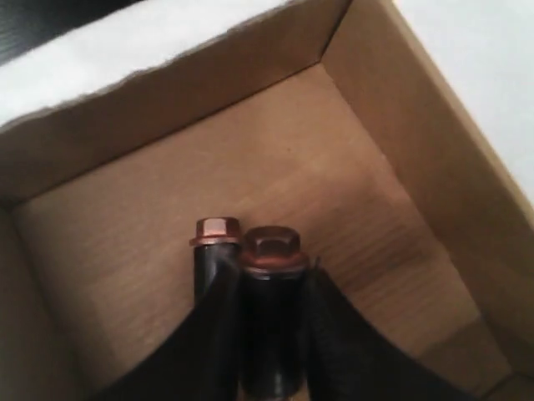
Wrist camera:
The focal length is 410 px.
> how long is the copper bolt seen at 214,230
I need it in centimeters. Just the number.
1.5
